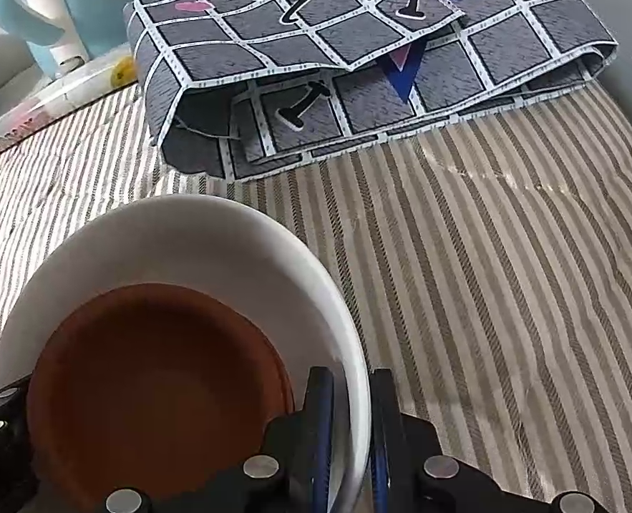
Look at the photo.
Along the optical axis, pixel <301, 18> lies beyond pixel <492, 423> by 3 inches.
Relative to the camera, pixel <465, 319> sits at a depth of 6 inches.
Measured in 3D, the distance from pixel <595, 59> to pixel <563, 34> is 1 inch.
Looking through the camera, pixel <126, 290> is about 5 inches away.
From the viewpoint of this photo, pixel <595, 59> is 7 inches away.
